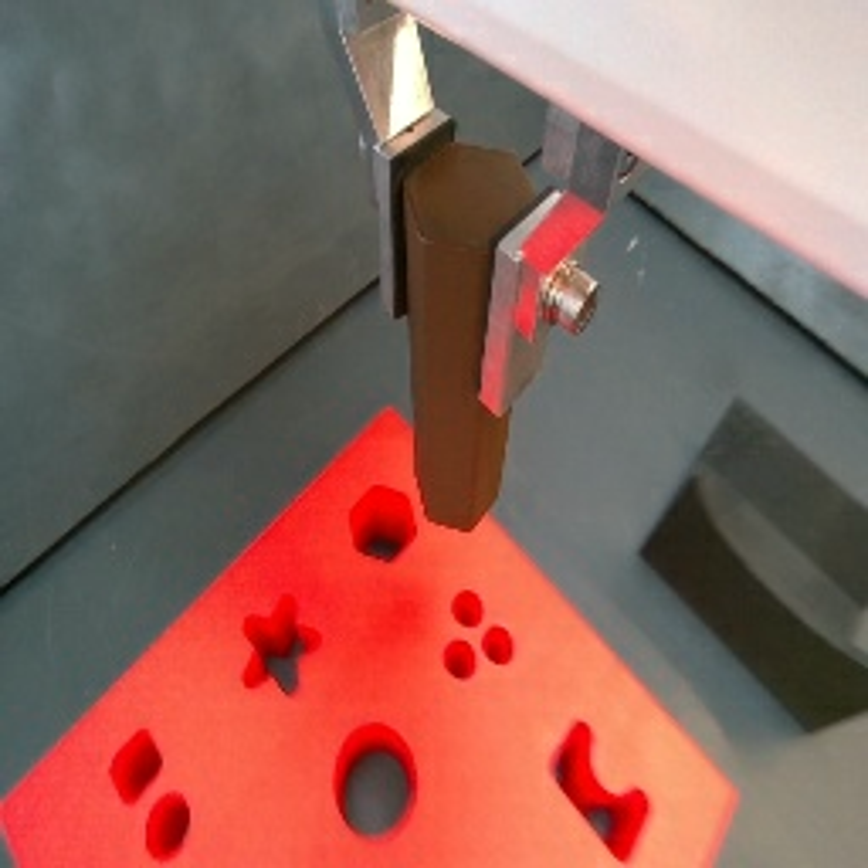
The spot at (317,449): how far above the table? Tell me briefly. Its height is 0.000 m.
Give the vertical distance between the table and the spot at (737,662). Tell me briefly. It's 0.000 m up.
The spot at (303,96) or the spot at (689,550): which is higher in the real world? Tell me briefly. The spot at (303,96) is higher.
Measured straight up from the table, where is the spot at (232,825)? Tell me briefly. It's 0.050 m up.
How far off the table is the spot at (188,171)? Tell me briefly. Its height is 0.089 m.
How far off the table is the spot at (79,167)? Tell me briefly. Its height is 0.107 m.
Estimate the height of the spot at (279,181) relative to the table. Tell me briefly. Its height is 0.068 m.
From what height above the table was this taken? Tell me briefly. It's 0.306 m up.
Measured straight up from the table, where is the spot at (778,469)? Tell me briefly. Its height is 0.028 m.
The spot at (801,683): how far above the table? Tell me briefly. Its height is 0.025 m.
